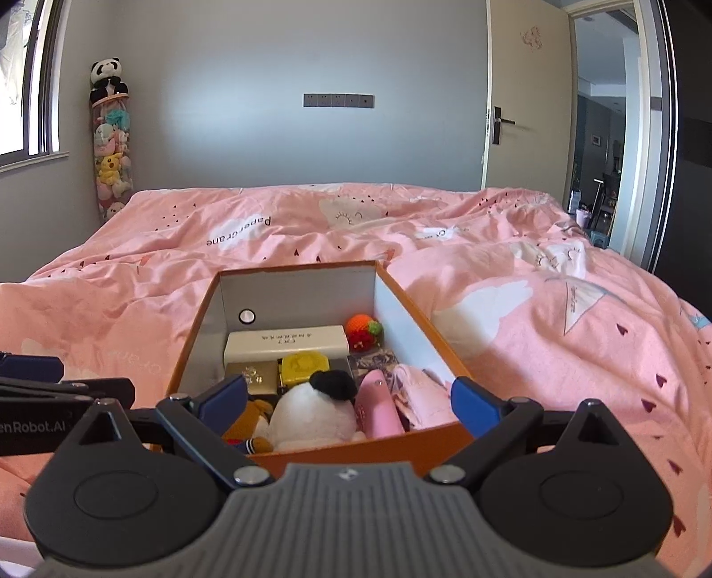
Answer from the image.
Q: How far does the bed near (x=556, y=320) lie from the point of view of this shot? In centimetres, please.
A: approx. 29.4 centimetres
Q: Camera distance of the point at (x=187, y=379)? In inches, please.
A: approx. 9.4 inches
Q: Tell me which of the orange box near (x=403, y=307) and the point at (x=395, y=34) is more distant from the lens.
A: the point at (x=395, y=34)
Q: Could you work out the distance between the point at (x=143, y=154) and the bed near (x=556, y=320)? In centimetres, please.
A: approx. 235.9 centimetres
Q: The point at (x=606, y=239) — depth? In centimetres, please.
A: approx. 288.8 centimetres
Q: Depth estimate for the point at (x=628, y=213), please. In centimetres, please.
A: approx. 223.2 centimetres
